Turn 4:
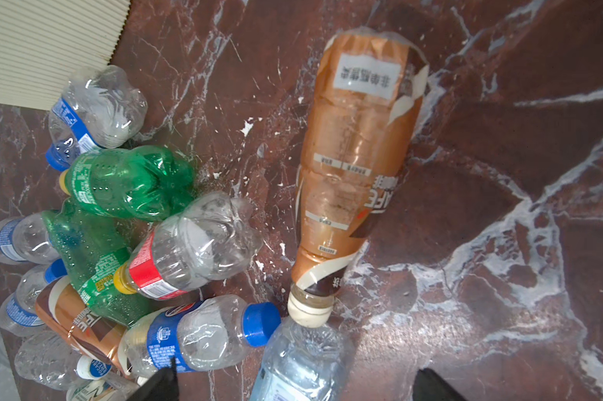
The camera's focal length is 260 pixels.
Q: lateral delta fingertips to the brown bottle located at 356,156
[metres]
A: Right by 0.033 metres.
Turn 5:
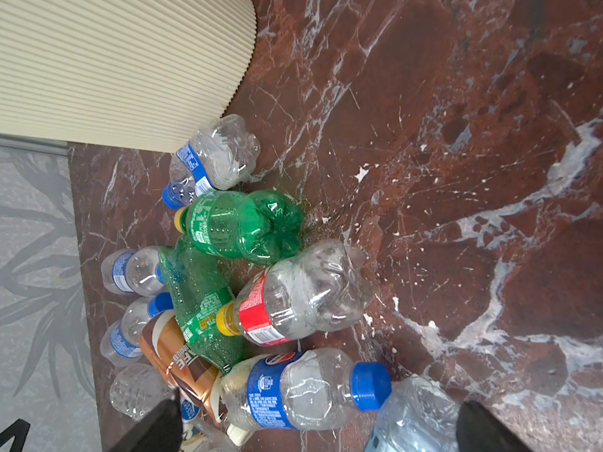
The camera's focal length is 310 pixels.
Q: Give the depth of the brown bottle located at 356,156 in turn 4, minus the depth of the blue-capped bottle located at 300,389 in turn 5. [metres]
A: -0.105 metres.
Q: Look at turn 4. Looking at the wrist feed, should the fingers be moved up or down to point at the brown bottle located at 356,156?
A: Up.
